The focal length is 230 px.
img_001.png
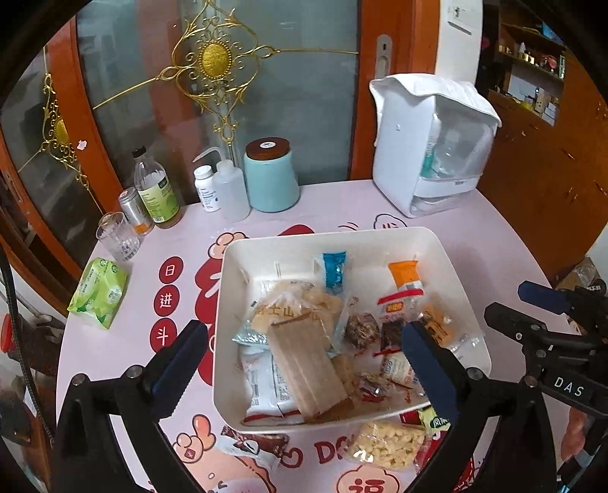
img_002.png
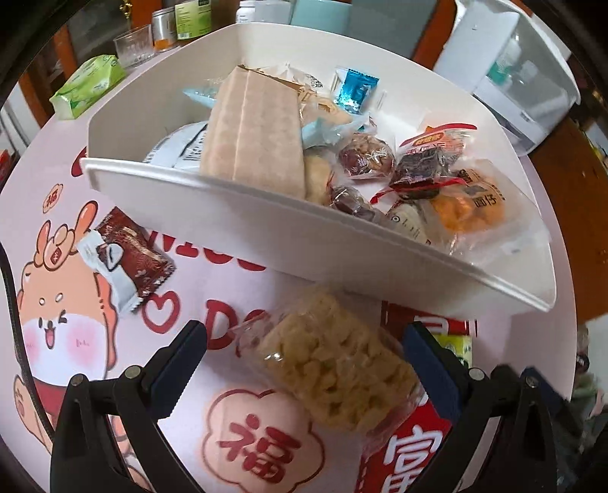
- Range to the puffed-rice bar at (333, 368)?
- About 10.7 centimetres
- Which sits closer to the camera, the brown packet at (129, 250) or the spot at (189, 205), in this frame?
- The spot at (189, 205)
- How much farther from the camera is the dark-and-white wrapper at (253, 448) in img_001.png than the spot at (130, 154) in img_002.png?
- 8.4 centimetres
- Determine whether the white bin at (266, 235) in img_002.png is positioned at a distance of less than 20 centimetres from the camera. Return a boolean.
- True
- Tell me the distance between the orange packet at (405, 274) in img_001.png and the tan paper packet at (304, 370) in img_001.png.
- About 22.4 centimetres
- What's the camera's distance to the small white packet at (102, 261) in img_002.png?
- About 11.3 centimetres
